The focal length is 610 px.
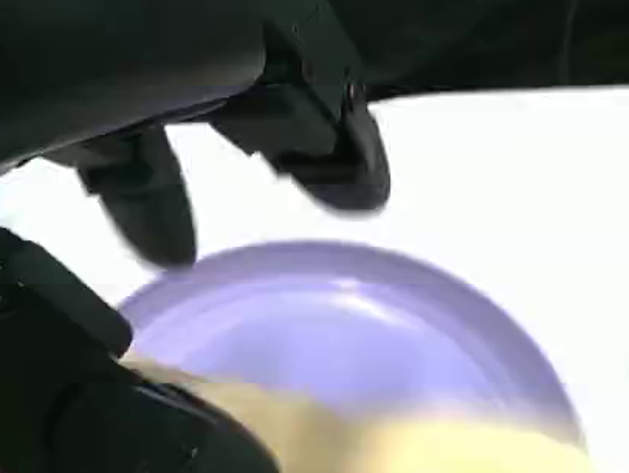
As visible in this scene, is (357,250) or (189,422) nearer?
(189,422)

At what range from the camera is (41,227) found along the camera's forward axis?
1.237ft

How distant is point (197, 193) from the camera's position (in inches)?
15.93

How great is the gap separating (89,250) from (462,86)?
593mm

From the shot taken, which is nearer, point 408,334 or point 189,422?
point 189,422

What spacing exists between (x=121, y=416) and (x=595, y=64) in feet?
2.65

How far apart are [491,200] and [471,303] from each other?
4.67 inches

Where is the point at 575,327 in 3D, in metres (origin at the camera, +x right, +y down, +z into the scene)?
(0.121, 0.043, 0.291)

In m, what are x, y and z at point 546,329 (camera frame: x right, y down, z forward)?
(0.107, 0.043, 0.291)

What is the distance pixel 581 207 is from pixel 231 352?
0.23 meters

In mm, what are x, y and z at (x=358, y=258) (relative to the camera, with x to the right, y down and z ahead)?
(21, 11, 301)

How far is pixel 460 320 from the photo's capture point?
0.28 meters

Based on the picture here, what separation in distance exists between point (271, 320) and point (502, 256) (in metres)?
0.13

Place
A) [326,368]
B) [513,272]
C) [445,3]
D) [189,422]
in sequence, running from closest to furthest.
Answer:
1. [189,422]
2. [326,368]
3. [513,272]
4. [445,3]

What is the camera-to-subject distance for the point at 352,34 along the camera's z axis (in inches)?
31.41

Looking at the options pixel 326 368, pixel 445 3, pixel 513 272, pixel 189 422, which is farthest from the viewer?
pixel 445 3

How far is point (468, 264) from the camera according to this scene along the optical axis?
33.2 centimetres

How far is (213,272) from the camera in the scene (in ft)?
0.99

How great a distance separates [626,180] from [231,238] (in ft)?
0.82

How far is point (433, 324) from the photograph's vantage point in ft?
0.94

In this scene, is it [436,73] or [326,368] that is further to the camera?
[436,73]

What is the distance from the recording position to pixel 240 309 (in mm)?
301

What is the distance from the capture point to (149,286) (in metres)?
0.29
